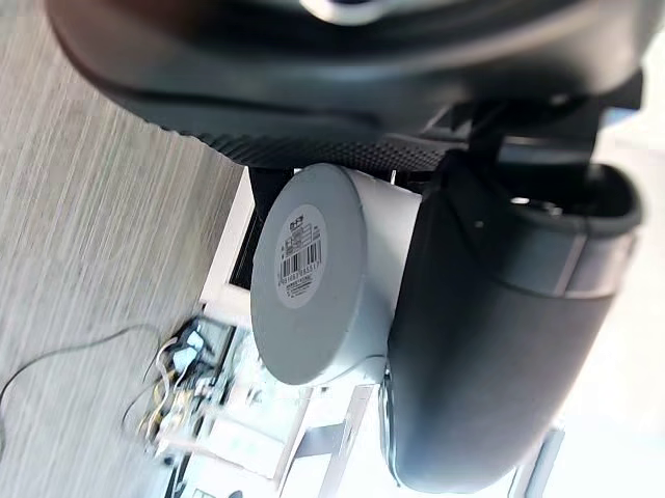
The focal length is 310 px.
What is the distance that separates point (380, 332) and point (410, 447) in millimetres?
25

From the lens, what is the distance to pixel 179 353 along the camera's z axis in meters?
1.396

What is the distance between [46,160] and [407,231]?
3.063 ft

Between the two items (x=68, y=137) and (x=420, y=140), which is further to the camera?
(x=68, y=137)

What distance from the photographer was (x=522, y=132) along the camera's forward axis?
4.5 cm

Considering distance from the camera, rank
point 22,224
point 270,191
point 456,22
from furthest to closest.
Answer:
point 22,224 > point 270,191 > point 456,22

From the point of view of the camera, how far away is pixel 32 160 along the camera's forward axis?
0.652m

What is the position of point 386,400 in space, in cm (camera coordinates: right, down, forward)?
(0.9, 3.3, 7.4)

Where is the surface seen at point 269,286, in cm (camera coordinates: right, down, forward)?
(-2.7, 0.8, 10.9)

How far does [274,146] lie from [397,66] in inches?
2.11

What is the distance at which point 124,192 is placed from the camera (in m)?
0.898

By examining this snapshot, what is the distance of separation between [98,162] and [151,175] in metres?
0.173

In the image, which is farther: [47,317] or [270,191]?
[47,317]

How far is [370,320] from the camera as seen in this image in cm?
7.2

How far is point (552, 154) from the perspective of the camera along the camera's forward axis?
0.045 metres

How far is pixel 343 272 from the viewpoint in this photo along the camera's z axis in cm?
7.7

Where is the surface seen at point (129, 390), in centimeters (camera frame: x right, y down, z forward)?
(-84.6, 49.8, 120.2)

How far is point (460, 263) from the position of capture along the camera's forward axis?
5.0 centimetres

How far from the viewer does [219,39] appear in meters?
0.039

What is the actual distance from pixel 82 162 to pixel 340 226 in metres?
0.965

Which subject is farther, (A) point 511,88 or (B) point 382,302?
(B) point 382,302

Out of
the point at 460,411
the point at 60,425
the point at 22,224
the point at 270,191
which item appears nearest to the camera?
the point at 460,411
